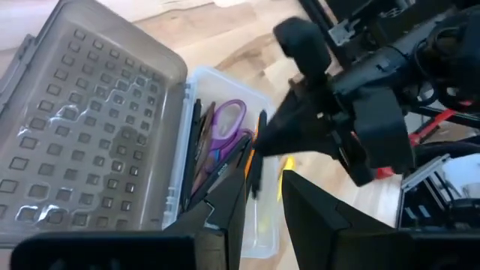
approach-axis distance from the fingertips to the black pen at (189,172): 5.3 inches
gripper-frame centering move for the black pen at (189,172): left by 2.6 inches and down by 2.7 inches
